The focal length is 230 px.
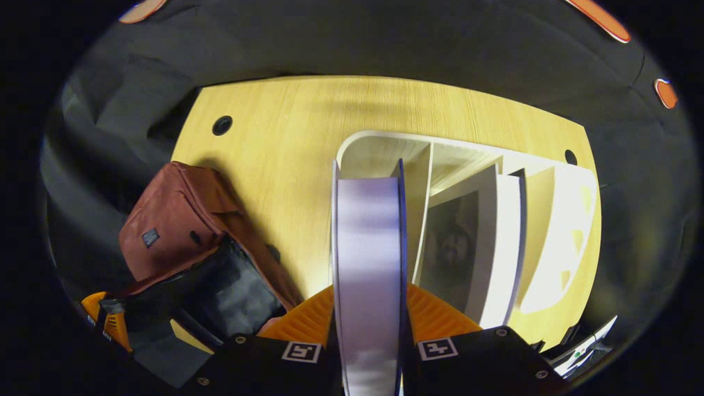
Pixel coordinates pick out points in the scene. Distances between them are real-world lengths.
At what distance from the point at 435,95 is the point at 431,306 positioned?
454mm

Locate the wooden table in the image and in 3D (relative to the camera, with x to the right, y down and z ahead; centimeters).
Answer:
(285, 132), at (-12.9, -14.0, 39.9)

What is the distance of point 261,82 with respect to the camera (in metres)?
0.428

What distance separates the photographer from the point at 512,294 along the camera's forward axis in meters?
0.120

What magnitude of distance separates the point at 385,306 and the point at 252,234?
0.293m

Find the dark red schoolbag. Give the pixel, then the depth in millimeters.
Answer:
[177,233], 281 millimeters

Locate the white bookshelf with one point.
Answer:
[562,229]

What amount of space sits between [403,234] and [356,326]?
0.064 metres

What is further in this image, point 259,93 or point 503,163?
point 259,93

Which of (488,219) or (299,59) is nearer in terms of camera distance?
(488,219)

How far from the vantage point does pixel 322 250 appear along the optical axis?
1.167ft

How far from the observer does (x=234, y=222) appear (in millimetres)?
312

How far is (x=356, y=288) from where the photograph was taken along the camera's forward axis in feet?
0.361

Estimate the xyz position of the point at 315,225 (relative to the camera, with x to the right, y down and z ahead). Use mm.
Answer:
(-61, 52, 363)

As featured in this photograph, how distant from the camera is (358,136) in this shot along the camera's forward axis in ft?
0.641

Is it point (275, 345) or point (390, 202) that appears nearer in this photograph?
point (275, 345)

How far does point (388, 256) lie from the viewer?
0.382ft

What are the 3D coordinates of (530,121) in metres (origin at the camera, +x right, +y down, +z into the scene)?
(0.434, -0.212, 0.383)

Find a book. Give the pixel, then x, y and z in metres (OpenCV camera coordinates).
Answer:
(368, 271), at (0.009, 0.045, 0.114)

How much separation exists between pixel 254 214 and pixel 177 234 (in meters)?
0.152

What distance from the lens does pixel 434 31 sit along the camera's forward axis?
0.204 metres
